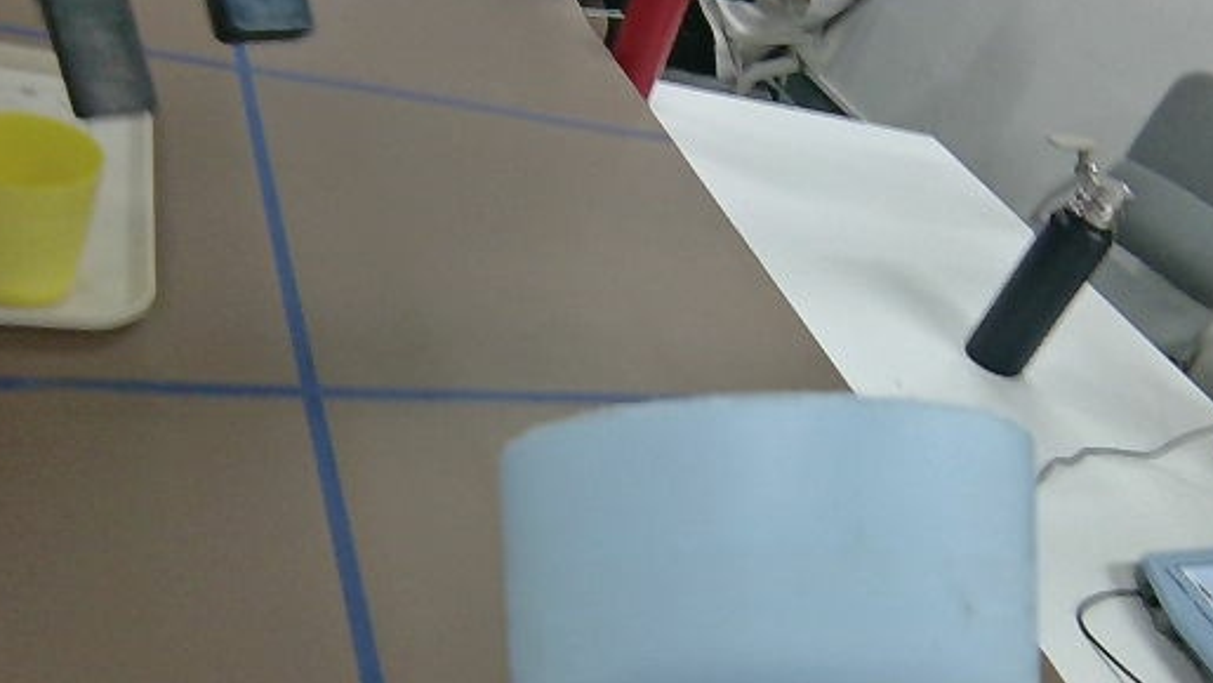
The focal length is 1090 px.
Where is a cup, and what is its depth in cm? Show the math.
Pixel: (10, 208)
Endpoints: (5, 305), (21, 113)
Span in the image = √((21 - 5)² + (305 - 113)²) = 193 px
Physical span ≈ 10.1 cm
Depth = focal length × physical span / span in the image = 1090 × 10.1 / 193 = 57.0 cm
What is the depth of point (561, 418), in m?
0.67
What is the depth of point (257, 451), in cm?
56.0
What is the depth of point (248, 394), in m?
0.59
